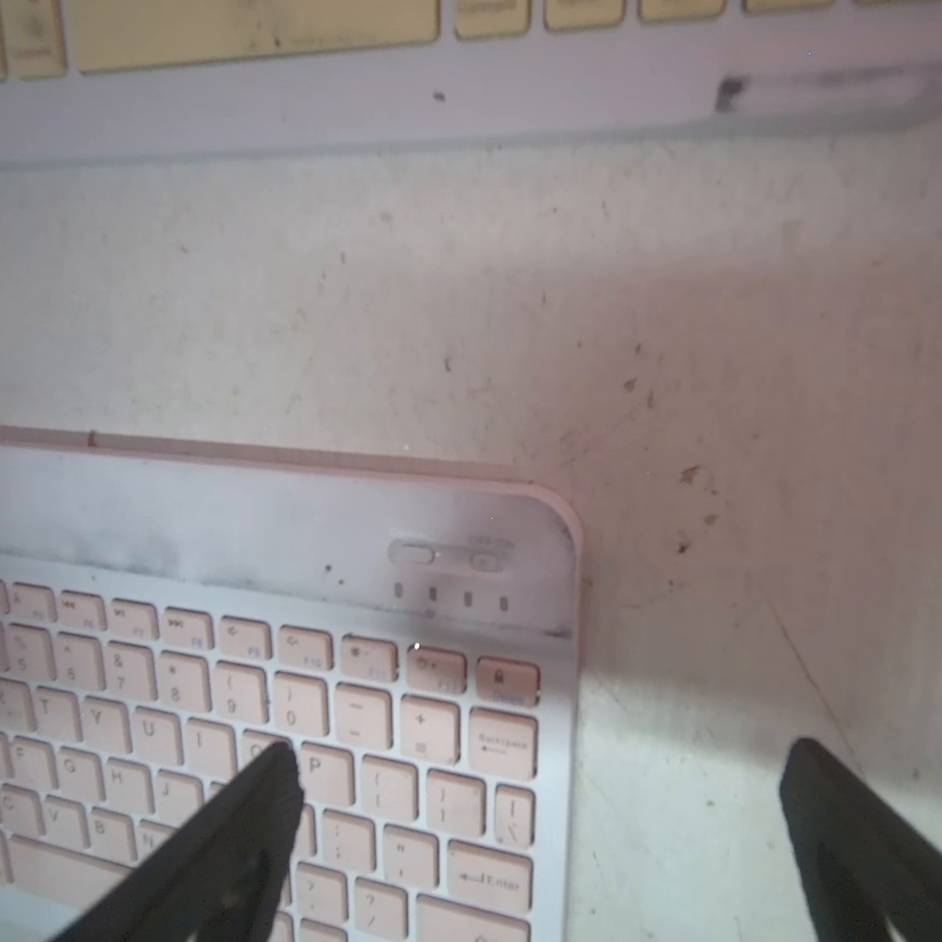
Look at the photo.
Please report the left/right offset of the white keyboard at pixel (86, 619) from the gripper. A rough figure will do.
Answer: 0.13 metres to the left
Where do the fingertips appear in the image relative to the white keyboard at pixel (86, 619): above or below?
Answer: below
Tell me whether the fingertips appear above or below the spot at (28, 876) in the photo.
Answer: above
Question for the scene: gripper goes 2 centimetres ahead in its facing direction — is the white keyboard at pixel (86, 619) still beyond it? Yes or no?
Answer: yes
